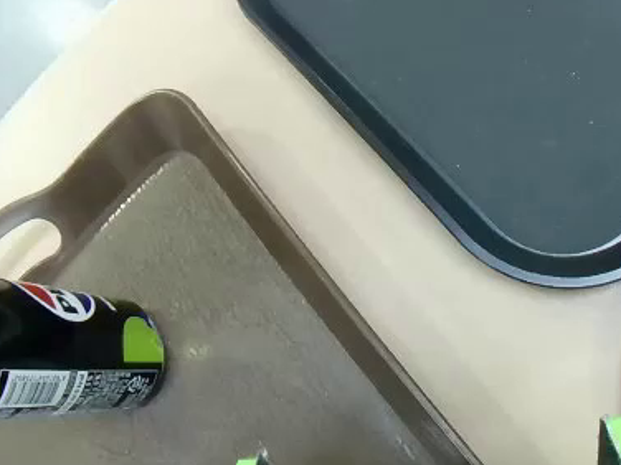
> Say which is more distant from the camera: point (582, 449) or point (450, 89). Return JSON.
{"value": "point (450, 89)"}
> Estimate depth: point (377, 91). [cm] Return JSON.
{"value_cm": 26.3}
> Which one is closer up, point (270, 35) or point (580, 2)? Return JSON.
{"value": "point (580, 2)"}
> Less than 10 centimeters from the camera: is that where point (478, 299) is? Return JSON.
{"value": false}
> What's the depth to point (458, 254)? [cm] Return JSON.
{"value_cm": 24.2}
